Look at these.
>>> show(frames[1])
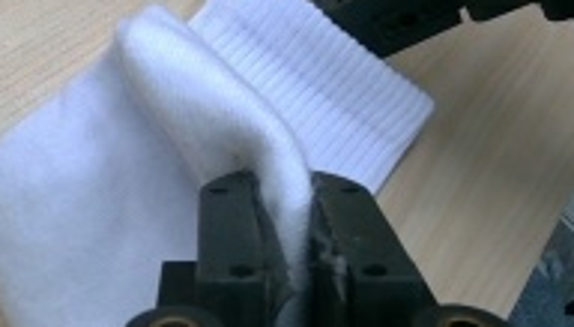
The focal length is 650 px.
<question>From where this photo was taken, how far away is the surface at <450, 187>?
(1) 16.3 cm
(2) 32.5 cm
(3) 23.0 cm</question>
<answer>(3) 23.0 cm</answer>
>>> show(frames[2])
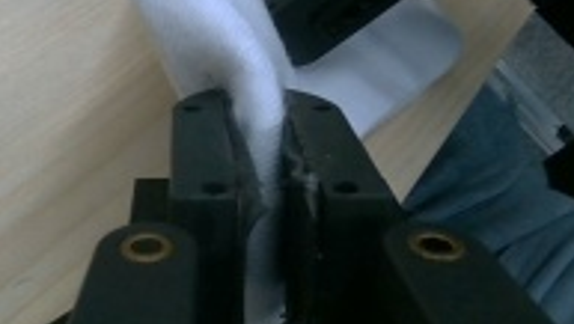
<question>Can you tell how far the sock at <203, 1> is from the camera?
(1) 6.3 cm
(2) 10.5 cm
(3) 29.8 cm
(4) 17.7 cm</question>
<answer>(2) 10.5 cm</answer>
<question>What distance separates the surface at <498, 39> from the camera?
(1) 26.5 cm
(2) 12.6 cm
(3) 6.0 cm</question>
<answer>(1) 26.5 cm</answer>
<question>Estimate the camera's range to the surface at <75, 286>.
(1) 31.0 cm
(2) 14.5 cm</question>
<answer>(2) 14.5 cm</answer>
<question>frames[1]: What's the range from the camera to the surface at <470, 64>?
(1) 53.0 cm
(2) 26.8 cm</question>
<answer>(2) 26.8 cm</answer>
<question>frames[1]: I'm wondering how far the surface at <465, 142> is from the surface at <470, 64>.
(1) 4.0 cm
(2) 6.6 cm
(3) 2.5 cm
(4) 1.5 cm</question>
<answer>(1) 4.0 cm</answer>
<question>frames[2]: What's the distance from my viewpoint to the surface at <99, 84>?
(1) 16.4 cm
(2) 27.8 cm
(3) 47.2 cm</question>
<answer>(1) 16.4 cm</answer>
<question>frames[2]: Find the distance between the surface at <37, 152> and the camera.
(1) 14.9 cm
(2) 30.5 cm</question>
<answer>(1) 14.9 cm</answer>
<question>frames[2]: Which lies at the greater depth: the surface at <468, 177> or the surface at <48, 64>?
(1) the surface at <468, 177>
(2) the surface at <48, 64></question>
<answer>(1) the surface at <468, 177></answer>
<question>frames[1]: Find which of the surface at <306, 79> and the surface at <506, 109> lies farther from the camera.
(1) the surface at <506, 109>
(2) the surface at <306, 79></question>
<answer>(1) the surface at <506, 109></answer>
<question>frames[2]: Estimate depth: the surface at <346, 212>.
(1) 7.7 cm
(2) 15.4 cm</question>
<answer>(1) 7.7 cm</answer>
